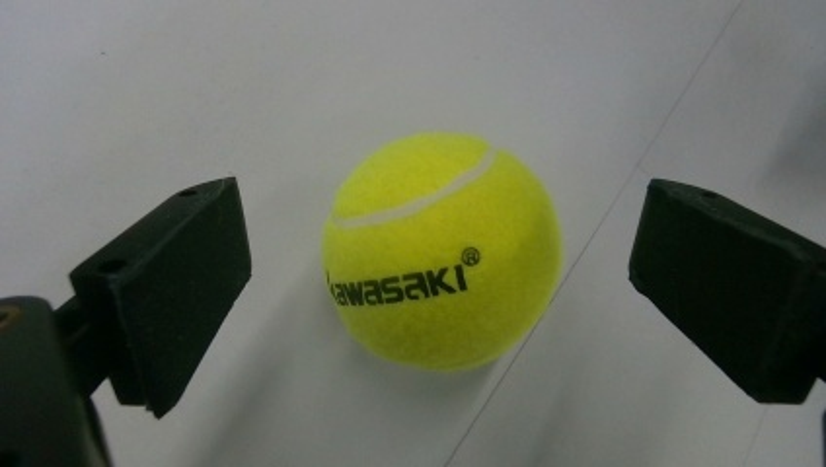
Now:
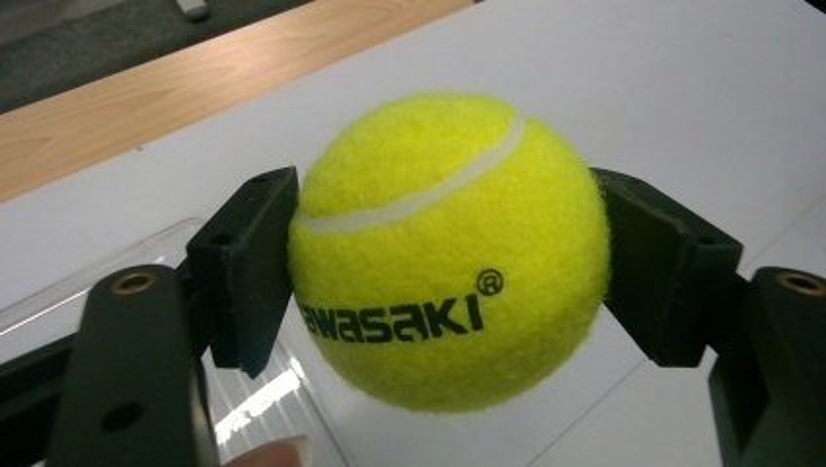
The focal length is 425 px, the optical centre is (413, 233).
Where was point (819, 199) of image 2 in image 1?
[663, 120]
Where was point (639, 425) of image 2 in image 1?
out of view
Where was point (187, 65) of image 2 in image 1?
out of view
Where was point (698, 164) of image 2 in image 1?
[474, 102]
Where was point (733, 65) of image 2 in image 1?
out of view
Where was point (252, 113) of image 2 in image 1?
out of view
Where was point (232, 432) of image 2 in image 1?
out of view
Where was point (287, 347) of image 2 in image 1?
out of view
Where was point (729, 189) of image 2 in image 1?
[529, 139]
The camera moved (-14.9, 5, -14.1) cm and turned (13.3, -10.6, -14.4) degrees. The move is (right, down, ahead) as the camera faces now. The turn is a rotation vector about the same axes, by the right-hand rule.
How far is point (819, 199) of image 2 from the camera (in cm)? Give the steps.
In image 1: (663, 120)
Lens distortion: small
Without the rotation = (663, 120) rotated by (-13.3, 10.6, 14.4) degrees = (788, 295)
Parallax in y = 295 - 199 = 96 px
Pixels from centre = 295 - 233 = 62 px
Depth = (focal length * move down - pixels from centre * move ahead) / parallax = (425 * 5 - 62 * (-14.1)) / 96 = (2125 - (-874.2)) / 96 = 2999.2 / 96 = 31.2 cm
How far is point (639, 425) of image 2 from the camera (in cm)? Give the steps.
In image 1: out of view, so can't triangulate
Depth ≈ 23.1 cm
